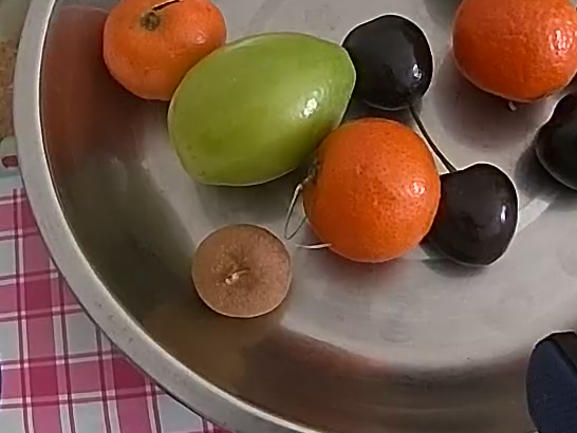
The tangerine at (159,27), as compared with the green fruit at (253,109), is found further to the left in the image.
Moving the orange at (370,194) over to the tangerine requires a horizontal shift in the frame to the left.
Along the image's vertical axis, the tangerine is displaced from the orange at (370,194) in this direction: up.
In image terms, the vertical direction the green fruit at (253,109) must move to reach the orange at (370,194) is down.
